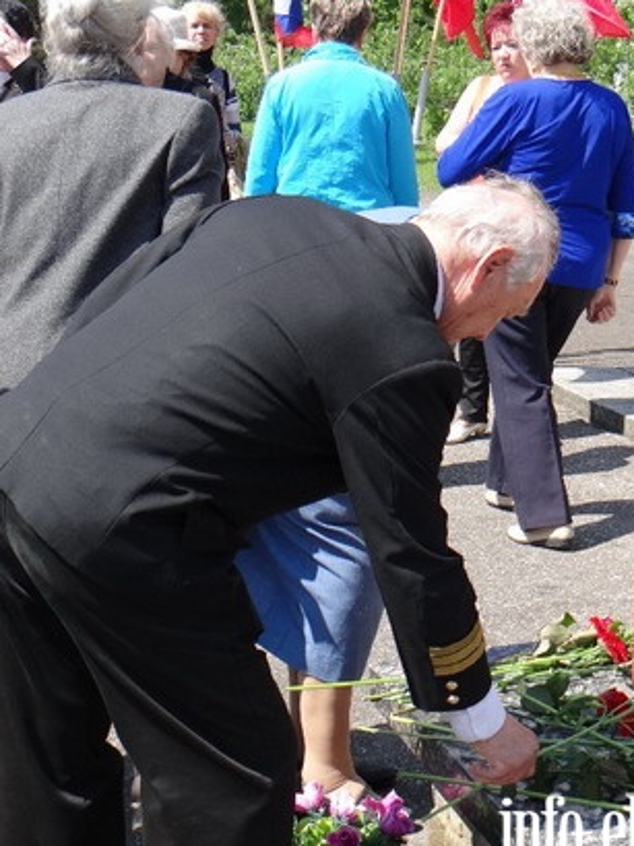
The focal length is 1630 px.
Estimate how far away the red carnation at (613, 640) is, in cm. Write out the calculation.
Edges: (598, 616), (627, 664)
Real size ≈ 12.5 cm
Size in pixels = √((627 - 598)² + (664 - 616)²) = 56 px
Distance from the camera = focal length × real size / size in pixels = 1630 × 12.5 / 56 = 363.8 cm
